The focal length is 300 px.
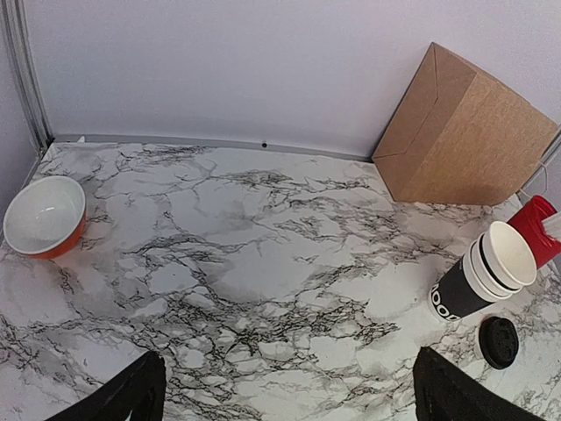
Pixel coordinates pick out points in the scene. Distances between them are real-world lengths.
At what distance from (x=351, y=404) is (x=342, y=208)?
287mm

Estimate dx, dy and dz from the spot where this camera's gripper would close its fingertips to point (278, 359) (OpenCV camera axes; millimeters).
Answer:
(-9, 102, 204)

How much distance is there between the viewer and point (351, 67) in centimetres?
42.9

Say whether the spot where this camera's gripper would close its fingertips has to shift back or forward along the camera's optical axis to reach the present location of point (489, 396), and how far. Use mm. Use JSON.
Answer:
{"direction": "back", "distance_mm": 38}

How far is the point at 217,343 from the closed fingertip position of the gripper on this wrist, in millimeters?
229

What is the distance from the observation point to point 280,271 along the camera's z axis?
0.366m

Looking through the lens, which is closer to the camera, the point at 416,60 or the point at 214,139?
the point at 416,60

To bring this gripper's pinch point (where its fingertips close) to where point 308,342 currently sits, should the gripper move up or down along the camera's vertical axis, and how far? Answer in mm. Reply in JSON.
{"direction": "down", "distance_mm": 90}

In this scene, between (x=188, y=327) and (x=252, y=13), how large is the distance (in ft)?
1.360

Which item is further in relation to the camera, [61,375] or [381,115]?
[381,115]

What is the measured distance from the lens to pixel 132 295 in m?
0.300

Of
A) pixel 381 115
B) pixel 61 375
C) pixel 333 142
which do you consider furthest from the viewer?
pixel 333 142

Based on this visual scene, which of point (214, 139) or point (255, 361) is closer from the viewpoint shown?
point (255, 361)

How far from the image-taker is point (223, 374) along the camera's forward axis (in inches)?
10.76

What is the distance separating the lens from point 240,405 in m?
0.256

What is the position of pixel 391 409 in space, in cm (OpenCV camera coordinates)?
(12.3, 22.4, 27.9)

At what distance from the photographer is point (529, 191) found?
67.5 cm

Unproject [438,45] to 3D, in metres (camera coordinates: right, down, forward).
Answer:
(0.248, -0.278, 0.382)

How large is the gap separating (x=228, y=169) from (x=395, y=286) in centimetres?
30.6

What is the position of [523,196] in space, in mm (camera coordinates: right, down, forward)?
(717, -58, 693)

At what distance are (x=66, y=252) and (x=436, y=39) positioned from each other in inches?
24.67

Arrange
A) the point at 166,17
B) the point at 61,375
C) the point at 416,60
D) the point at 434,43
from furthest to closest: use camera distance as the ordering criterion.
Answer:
1. the point at 416,60
2. the point at 434,43
3. the point at 166,17
4. the point at 61,375

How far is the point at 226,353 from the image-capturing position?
11.35 inches

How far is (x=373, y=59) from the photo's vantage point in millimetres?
418

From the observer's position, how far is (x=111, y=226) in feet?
1.133

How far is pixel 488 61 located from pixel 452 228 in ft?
1.086

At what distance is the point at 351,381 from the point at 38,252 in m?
0.378
